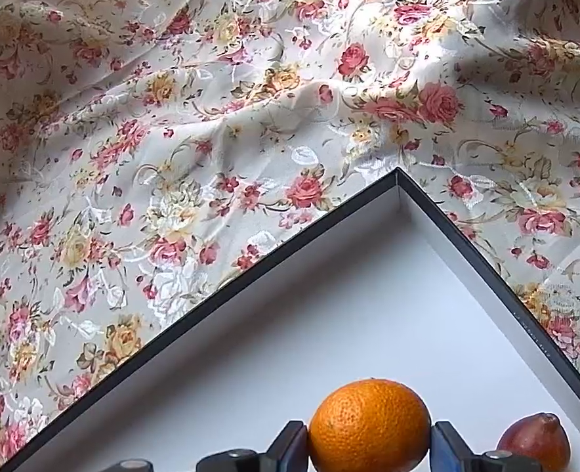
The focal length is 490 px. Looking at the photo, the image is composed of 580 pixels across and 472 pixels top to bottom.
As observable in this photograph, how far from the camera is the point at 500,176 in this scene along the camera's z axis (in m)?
0.274

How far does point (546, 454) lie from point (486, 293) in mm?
83

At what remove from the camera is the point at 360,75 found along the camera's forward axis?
30.8 centimetres

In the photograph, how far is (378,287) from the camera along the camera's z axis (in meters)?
0.257

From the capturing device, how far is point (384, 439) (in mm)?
116

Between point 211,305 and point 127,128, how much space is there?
204 millimetres

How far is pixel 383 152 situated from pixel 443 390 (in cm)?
14.7

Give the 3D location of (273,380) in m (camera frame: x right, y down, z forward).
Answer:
(-0.010, 0.075, 0.248)

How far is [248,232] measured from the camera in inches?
11.57

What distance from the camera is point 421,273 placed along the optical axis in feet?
0.834

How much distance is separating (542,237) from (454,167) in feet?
0.224

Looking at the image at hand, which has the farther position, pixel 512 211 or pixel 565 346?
pixel 512 211

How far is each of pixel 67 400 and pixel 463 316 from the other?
246mm

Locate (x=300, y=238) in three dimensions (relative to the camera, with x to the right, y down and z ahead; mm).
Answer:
(5, 1, 241)

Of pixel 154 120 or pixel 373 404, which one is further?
pixel 154 120

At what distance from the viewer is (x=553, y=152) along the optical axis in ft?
0.842

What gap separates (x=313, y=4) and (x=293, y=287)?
215 mm

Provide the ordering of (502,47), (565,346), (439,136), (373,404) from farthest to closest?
(439,136), (502,47), (565,346), (373,404)

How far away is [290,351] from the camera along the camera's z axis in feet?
0.830

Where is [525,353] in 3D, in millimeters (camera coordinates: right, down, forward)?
(114, 55, 213)

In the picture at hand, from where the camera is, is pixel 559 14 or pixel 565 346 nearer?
pixel 565 346

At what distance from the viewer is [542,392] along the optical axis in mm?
211

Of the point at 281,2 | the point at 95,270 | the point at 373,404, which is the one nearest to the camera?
the point at 373,404
